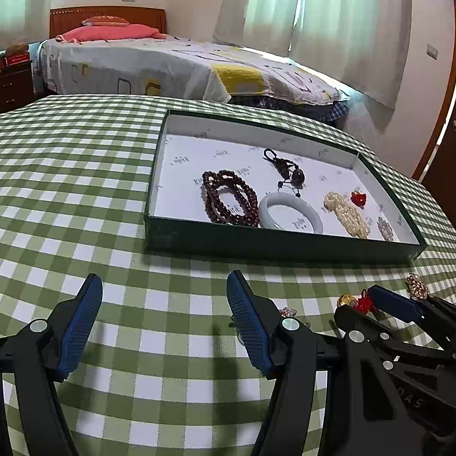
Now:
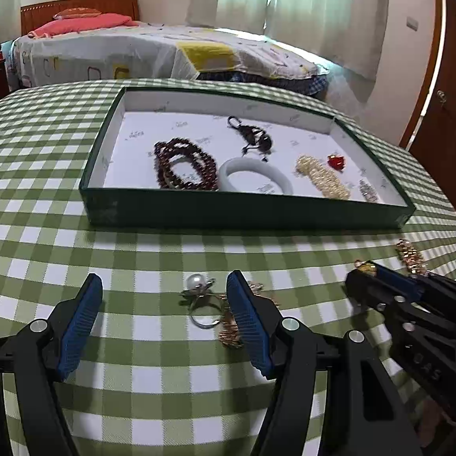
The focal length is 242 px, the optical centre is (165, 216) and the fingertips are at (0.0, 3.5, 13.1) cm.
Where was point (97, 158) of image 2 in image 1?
[153, 185]
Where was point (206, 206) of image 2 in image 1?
[252, 241]
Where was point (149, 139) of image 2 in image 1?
[194, 166]
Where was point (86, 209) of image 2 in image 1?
[143, 234]
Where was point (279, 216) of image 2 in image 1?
[312, 252]
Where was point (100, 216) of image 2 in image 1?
[157, 241]
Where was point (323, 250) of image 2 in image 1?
[345, 282]
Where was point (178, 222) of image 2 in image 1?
[226, 252]
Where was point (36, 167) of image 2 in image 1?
[82, 182]
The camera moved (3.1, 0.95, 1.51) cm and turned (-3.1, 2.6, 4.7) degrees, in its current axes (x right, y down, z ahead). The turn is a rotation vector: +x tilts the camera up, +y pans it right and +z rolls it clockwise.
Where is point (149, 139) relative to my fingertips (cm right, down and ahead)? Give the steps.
In image 1: (194, 166)
Lens distortion: small
Without the rotation = (194, 166) rotated by (3.1, -2.6, -4.7) degrees = (178, 151)
Parallax in x = 178 - 149 = 29 px
Pixels from centre = 178 - 165 = 13 px
Depth = (focal length * move right - pixels from centre * move ahead) / parallax = (242 * 3.1 - 13 * 1.51) / 29 = (750.2 - 19.63) / 29 = 730.57 / 29 = 25.2 cm
Right of the camera ~ -1.7 cm
Down from the camera ~ -8.4 cm
Offset = (right, down, depth) - fingertips = (-1.7, -8.4, 25.2) - (0.0, 3.5, 13.1) = (-1.7, -11.9, 12.1) cm
Between the fingers? no
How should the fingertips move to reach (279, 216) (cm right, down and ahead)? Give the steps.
In image 1: (312, 252)
Lens distortion: too large to triangulate
Depth ~ 15.7 cm
Right of the camera ~ 8.1 cm
Down from the camera ~ 0.0 cm
Offset = (right, down, depth) - fingertips = (8.1, 0.0, 15.7) - (0.0, 3.5, 13.1) = (8.1, -3.5, 2.6) cm
Between the fingers? no
